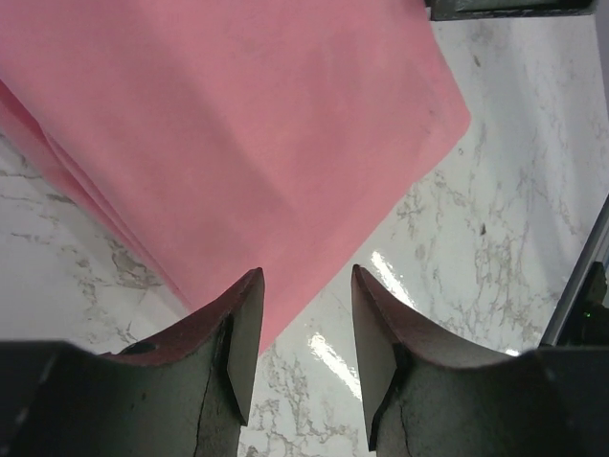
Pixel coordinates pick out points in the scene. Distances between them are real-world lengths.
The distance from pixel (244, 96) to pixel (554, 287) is 49.5 cm.
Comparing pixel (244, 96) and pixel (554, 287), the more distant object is pixel (554, 287).
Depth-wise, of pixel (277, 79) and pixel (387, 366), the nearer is pixel (387, 366).
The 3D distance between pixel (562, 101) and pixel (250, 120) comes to 43.5 cm.
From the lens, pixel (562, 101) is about 43.8 cm away.
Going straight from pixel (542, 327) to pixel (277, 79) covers 47.7 cm.
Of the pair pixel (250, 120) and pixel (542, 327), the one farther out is pixel (542, 327).
